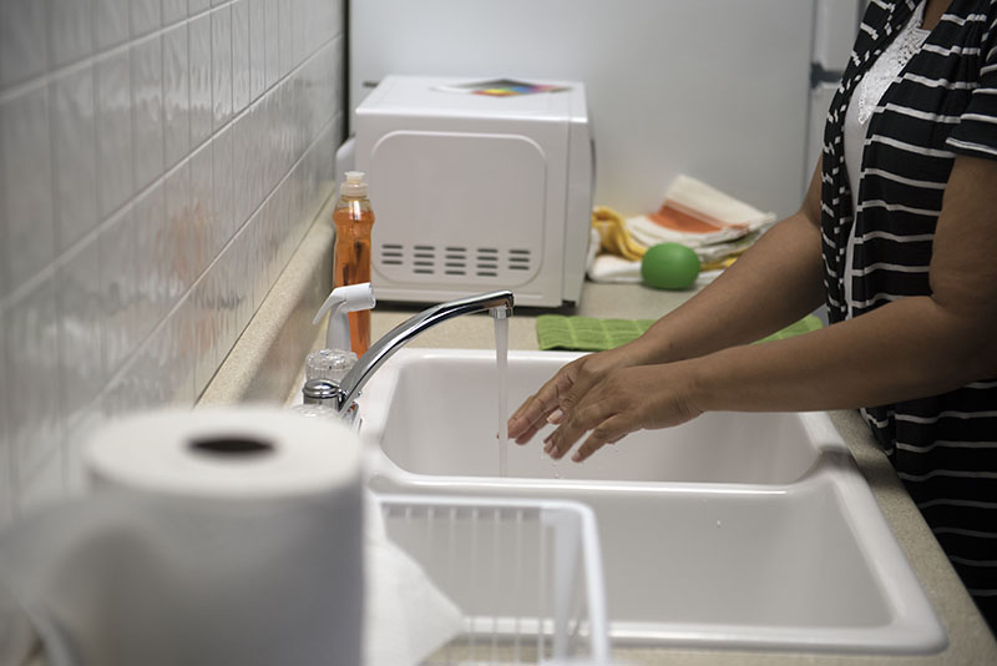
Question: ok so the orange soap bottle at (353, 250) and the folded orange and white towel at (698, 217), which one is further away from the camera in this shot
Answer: folded orange and white towel

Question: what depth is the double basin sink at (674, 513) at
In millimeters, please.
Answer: 1871

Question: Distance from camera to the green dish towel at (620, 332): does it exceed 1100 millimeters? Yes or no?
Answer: yes

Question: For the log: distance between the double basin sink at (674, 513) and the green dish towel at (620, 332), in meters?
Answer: 0.543

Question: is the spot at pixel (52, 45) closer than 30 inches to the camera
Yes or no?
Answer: no

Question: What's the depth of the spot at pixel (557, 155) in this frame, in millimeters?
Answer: 2457

